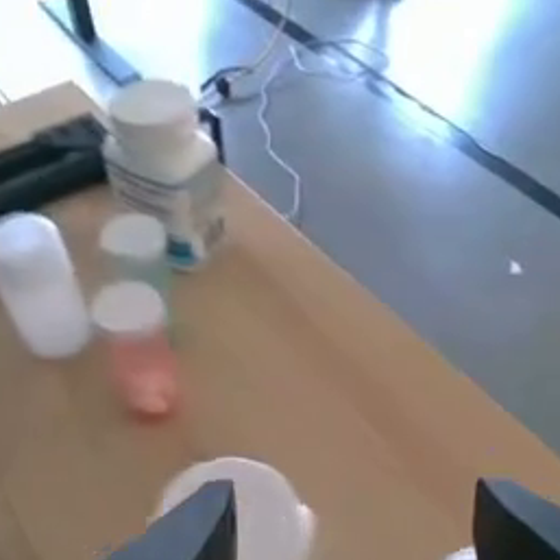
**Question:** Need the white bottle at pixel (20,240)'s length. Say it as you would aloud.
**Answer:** Sixty-nine millimetres

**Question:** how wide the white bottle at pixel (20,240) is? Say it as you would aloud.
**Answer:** Thirty-one millimetres

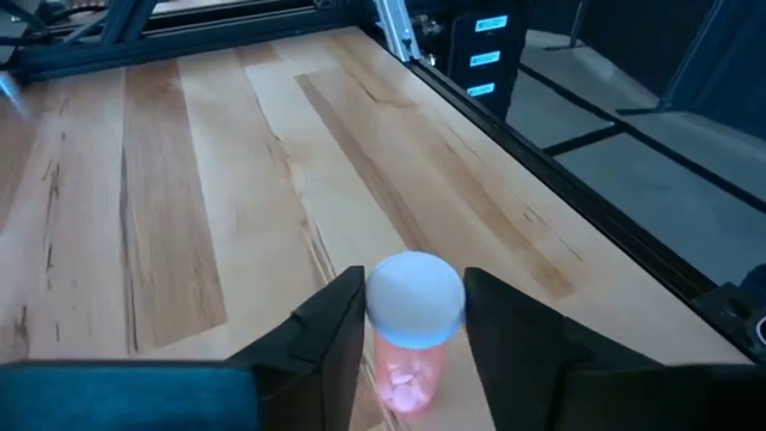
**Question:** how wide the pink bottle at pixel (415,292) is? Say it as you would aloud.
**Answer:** Twenty-one millimetres

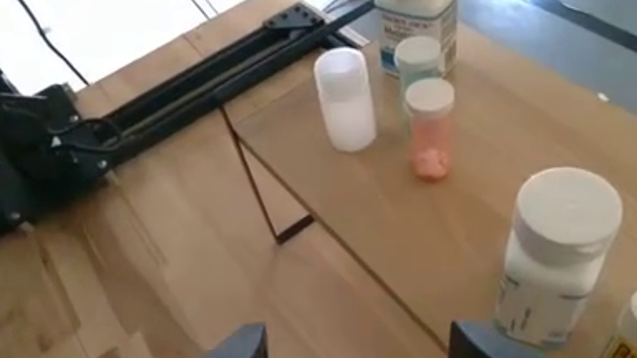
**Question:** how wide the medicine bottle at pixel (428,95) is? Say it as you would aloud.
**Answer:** Twenty-four millimetres

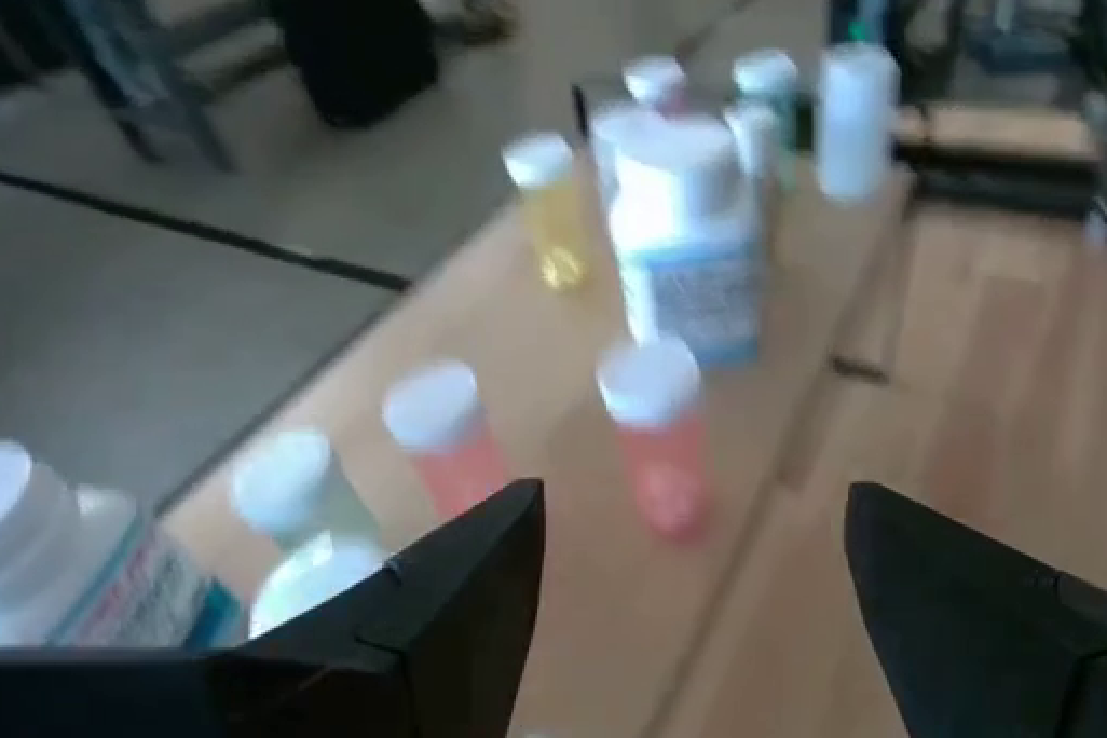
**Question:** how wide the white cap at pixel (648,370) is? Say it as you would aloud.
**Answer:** Twenty-seven millimetres

